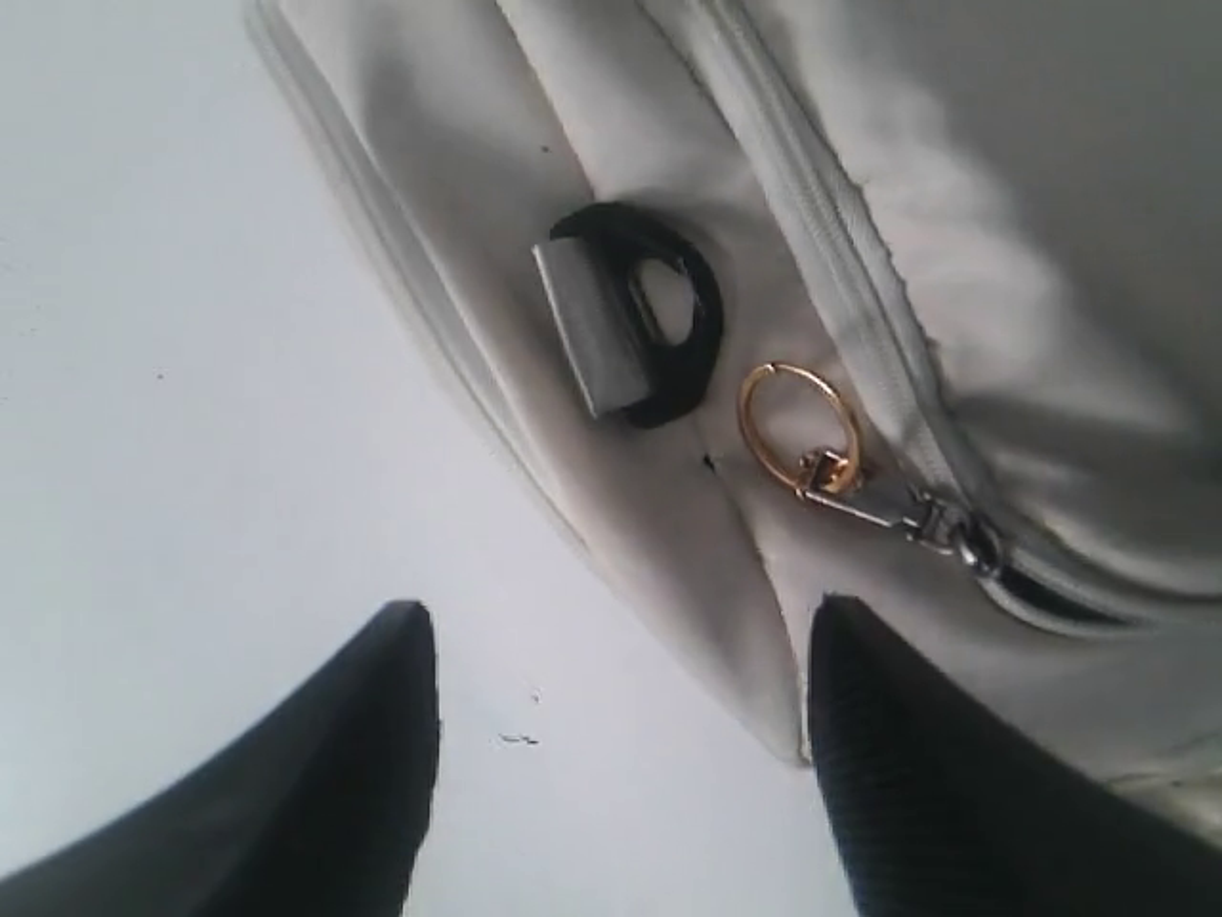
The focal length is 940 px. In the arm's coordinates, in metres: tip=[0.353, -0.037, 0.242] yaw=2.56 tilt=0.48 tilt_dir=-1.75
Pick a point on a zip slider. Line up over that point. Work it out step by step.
Zip slider: pixel (829, 478)
Spot straight below the gripper: (681, 607)
Offset right in the image: about 0.029 m
Offset up in the image: about 0.025 m
Image right, in the arm's axes = (cos(yaw), sin(yaw)) = (cos(2.56), sin(2.56)) = (-0.836, 0.549)
Image up, in the arm's axes = (-sin(yaw), cos(yaw)) = (-0.549, -0.836)
Move = offset right * image right + offset up * image up = 0.029 * (-0.836, 0.549) + 0.025 * (-0.549, -0.836) = (-0.038, -0.005) m
Target = tip + move = (0.353, -0.037) + (-0.038, -0.005) = (0.315, -0.042) m
Length of the move = sqrt((-0.038)^2 + (-0.005)^2) = 0.038 m
Lined up already (within 0.02 m)? 0.038 >= 0.02, so no
